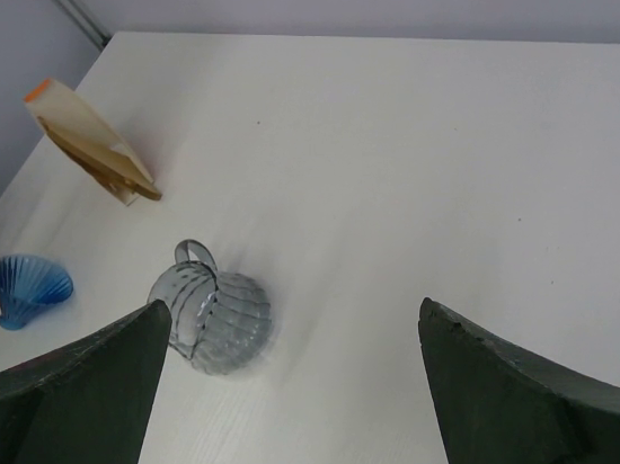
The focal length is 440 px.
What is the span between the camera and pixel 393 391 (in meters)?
0.388

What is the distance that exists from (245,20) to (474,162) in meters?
0.443

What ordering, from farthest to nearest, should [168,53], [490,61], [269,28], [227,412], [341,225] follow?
[168,53] > [269,28] > [490,61] > [341,225] > [227,412]

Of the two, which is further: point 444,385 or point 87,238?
point 87,238

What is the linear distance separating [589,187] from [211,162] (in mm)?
440

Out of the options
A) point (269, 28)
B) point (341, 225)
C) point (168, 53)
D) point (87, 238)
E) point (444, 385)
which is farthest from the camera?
point (168, 53)

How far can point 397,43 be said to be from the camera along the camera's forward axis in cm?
58.4

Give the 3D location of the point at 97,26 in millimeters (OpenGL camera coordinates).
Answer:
(-419, 405, -874)

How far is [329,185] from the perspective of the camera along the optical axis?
0.516 meters

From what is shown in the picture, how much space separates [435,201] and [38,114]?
510mm

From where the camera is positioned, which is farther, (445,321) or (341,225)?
(341,225)

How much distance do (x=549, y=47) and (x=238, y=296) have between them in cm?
43.8

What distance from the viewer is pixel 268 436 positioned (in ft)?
1.331

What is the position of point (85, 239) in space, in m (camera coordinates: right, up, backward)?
(-0.318, -0.011, -0.618)

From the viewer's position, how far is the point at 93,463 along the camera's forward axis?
90 millimetres

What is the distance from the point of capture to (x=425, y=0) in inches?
21.40

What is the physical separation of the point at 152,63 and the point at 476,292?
0.653 metres

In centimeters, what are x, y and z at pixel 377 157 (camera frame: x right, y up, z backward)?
(7.7, 8.5, -51.2)

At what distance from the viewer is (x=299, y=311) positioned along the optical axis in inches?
17.91

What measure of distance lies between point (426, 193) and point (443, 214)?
32 mm

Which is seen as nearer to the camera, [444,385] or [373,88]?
[444,385]

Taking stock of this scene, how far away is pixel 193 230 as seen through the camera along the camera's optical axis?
556 millimetres

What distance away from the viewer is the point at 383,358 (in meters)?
0.404
